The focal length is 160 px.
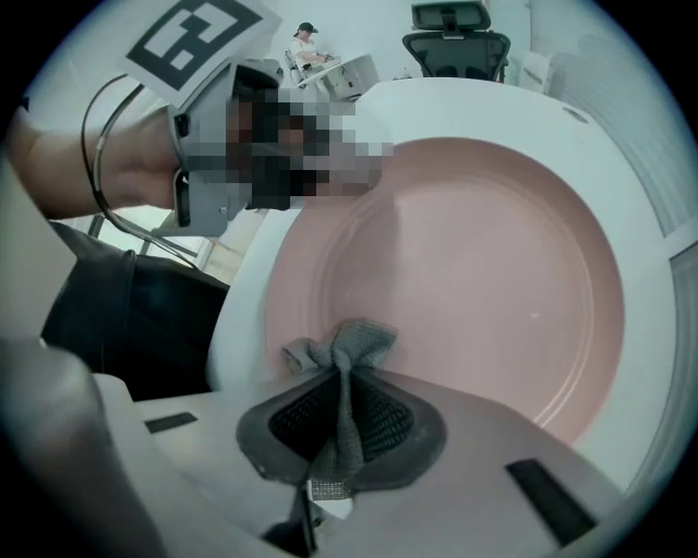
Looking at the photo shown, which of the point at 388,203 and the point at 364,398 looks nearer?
the point at 364,398

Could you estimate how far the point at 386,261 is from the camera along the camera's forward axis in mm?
126

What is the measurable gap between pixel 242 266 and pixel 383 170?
0.201m

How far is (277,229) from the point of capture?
18.9cm

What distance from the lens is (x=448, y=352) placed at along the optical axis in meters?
0.090

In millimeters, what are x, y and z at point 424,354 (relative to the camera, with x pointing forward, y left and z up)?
(96, -48, -45)

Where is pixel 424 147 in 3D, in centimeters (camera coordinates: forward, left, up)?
(10.9, -6.4, 11.6)

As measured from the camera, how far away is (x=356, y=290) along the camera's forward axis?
12.7cm

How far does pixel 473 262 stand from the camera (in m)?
0.100

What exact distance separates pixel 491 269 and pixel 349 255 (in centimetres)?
10.9

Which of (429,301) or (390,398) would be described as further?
(429,301)

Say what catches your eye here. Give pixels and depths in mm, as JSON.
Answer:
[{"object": "pink plate", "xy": [469, 271], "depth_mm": 99}, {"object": "grey cloth", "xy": [356, 343], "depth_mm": 111}]

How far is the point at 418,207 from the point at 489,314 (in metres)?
0.100

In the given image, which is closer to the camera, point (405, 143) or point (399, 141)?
point (405, 143)

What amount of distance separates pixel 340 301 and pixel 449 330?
8.1 centimetres

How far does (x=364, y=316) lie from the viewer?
11.8 cm

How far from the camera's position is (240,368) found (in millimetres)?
152

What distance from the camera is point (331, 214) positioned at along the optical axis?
0.468 ft
